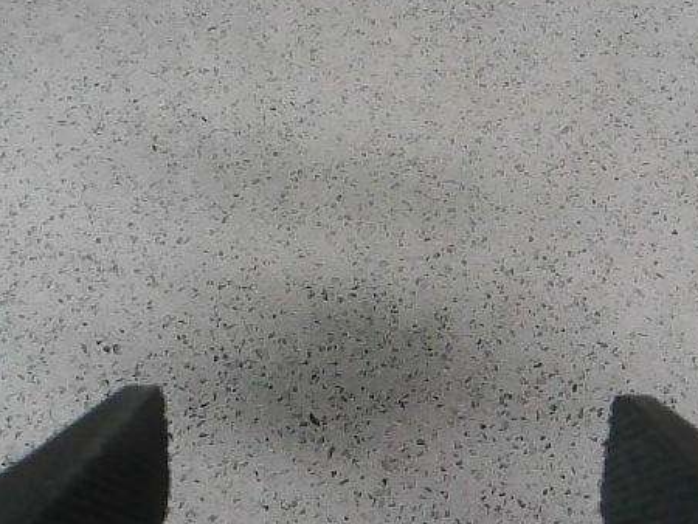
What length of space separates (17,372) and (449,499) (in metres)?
0.169

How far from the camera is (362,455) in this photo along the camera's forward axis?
0.913 ft

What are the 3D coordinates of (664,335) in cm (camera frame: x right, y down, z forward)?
(12.2, 2.8, 29.0)

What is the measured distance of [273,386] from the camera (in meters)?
0.291

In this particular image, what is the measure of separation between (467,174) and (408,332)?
77 millimetres

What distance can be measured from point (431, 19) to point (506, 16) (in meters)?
0.036

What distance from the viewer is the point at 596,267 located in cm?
30.3

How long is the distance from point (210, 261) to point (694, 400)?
0.195 metres

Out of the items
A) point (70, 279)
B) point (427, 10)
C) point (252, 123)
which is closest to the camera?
point (70, 279)

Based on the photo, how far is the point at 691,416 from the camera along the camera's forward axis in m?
0.276

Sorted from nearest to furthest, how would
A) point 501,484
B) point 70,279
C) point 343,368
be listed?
point 501,484 → point 343,368 → point 70,279

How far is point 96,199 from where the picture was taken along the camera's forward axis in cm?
33.2

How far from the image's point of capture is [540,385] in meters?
0.284

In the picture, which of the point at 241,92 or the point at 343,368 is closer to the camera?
the point at 343,368

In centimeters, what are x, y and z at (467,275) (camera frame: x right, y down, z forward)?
(4.8, 0.5, 30.6)

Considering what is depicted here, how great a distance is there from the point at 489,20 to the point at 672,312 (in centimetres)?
16.3

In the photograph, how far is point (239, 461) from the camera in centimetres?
28.1

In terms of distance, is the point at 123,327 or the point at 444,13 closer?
the point at 123,327

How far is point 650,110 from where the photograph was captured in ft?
1.097

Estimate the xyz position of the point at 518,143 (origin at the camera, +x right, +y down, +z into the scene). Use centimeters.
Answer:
(7.4, -5.2, 33.1)

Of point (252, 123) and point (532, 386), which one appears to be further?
point (252, 123)

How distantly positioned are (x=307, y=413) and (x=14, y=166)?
171 mm

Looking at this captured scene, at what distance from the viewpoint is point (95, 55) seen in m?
0.366
